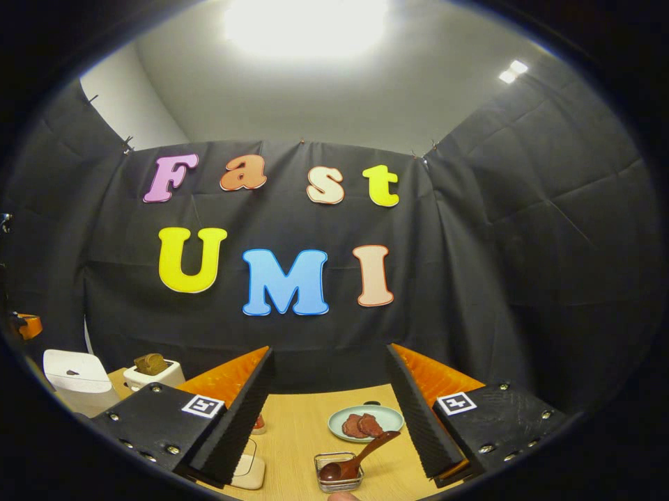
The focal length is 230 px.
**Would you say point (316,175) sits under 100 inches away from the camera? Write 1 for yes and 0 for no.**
1

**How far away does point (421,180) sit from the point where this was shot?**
~46.6 inches.

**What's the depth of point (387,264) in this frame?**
~38.7 inches.

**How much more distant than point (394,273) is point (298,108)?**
~36.1 inches.

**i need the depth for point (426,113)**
~69.5 inches.

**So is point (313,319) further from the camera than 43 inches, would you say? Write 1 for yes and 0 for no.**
0

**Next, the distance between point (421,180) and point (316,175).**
~24.0 inches.

